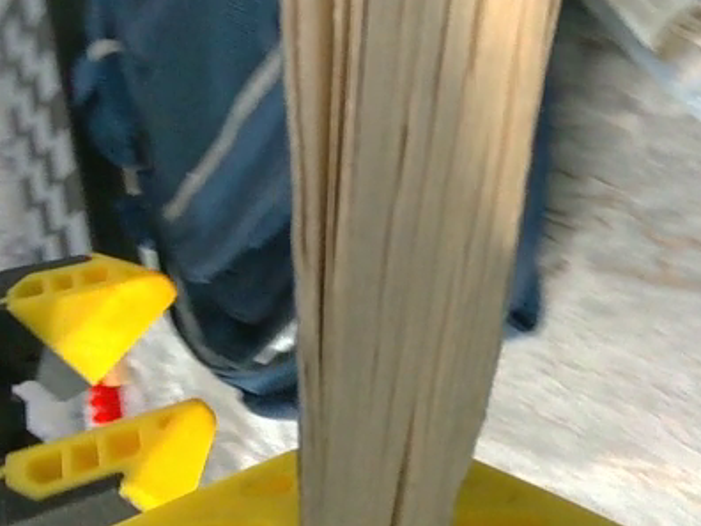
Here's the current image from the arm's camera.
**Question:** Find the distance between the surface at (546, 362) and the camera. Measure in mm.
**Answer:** About 314 millimeters.

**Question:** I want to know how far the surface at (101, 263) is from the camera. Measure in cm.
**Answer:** Close to 27.8 centimeters.

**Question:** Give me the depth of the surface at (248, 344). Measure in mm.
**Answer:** Approximately 395 millimeters.

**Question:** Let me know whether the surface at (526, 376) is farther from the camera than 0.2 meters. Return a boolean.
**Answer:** true

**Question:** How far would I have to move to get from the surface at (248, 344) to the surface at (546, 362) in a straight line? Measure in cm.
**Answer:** Looks like 16.7 centimeters.

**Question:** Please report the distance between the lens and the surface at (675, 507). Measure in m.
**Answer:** 0.278 meters, roughly.

